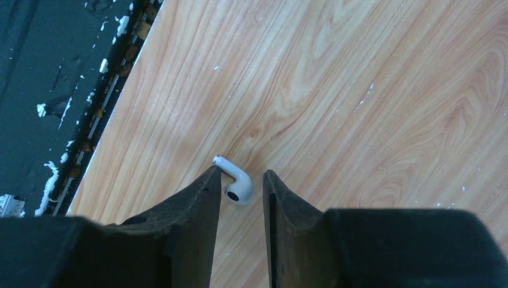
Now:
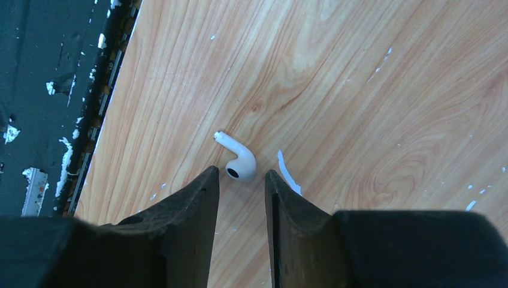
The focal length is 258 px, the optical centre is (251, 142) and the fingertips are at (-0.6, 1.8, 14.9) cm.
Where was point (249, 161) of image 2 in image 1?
[246, 184]
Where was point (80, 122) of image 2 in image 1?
[71, 145]
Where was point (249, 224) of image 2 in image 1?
[242, 247]
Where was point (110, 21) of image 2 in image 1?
[114, 48]
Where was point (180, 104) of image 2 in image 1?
[179, 129]
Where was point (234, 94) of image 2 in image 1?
[234, 120]
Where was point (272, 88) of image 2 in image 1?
[269, 116]
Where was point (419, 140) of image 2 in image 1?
[397, 164]
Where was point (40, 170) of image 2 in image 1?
[15, 197]
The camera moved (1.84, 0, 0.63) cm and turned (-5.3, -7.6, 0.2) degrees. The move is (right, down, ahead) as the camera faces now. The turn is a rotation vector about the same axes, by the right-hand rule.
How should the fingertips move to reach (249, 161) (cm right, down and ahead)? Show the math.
Same point in image 1: (246, 184)
Lens distortion: small
Corrected for the turn = (246, 184) rotated by (5.3, 7.6, -0.2) degrees = (280, 160)
Parallax in x = 280 - 249 = 31 px
Pixels from centre = 280 - 251 = 29 px
Depth = (focal length * move right - pixels from centre * move ahead) / parallax = (258 * 1.84 - 29 * 0.63) / 31 = (474.72 - 18.27) / 31 = 456.45 / 31 = 14.7 cm
Right of the camera = (x - centre x) * depth / focal length = (249 - 251) * 14.7 / 258 = -0.1 cm
Down from the camera = (y - centre y) * depth / focal length = (161 - 142) * 14.7 / 258 = 1.1 cm
From the fingertips = (right, down, depth) - fingertips = (-0.1, 1.1, 14.7) - (-0.6, 1.8, 14.9) = (0.5, -0.7, -0.2) cm
Would closing now pinch that exact spot? yes
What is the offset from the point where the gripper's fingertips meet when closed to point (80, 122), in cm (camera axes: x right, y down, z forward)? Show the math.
Same point in image 1: (71, 145)
Lens distortion: small
Corrected for the turn = (71, 145) rotated by (5.3, 7.6, -0.2) degrees = (117, 122)
Parallax in x = 117 - 80 = 37 px
Pixels from centre = 117 - 251 = -134 px
Depth = (focal length * move right - pixels from centre * move ahead) / parallax = (258 * 1.84 - (-134) * 0.63) / 37 = (474.72 - (-84.42)) / 37 = 559.14 / 37 = 15.1 cm
Right of the camera = (x - centre x) * depth / focal length = (80 - 251) * 15.1 / 258 = -10.0 cm
Down from the camera = (y - centre y) * depth / focal length = (122 - 142) * 15.1 / 258 = -1.2 cm
From the fingertips = (right, down, depth) - fingertips = (-10.0, -1.2, 15.1) - (-0.6, 1.8, 14.9) = (-9.4, -3.0, 0.2) cm
Would closing now pinch that exact spot? no
